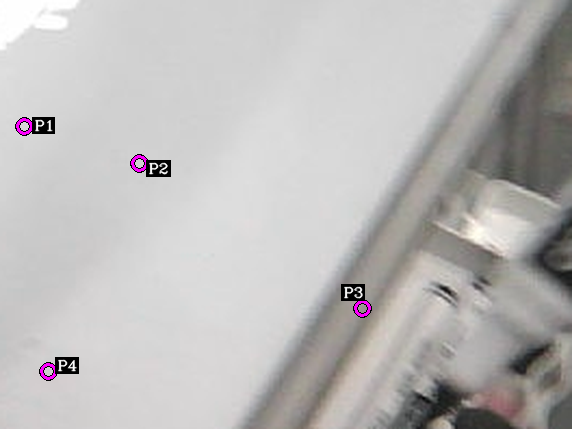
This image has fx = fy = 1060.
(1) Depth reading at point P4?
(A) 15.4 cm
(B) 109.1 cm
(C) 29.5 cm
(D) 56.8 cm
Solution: (C) 29.5 cm
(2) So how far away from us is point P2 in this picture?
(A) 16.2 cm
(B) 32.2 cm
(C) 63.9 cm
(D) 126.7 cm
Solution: (B) 32.2 cm
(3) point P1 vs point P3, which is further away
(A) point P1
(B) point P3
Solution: (B) point P3
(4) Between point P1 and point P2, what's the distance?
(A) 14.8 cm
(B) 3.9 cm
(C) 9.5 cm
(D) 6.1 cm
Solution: (B) 3.9 cm
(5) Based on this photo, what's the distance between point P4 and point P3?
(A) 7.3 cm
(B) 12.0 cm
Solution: (B) 12.0 cm
